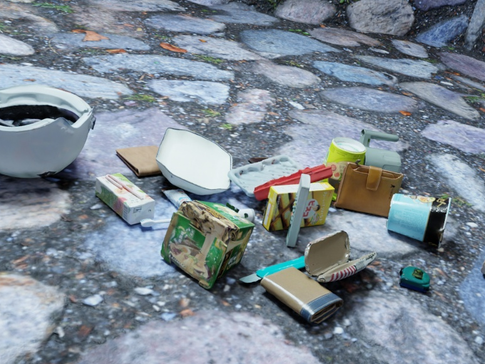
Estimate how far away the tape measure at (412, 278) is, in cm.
107.3
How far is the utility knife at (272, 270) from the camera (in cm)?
100.7
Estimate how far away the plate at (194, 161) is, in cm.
122.3
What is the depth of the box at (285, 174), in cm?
122.9
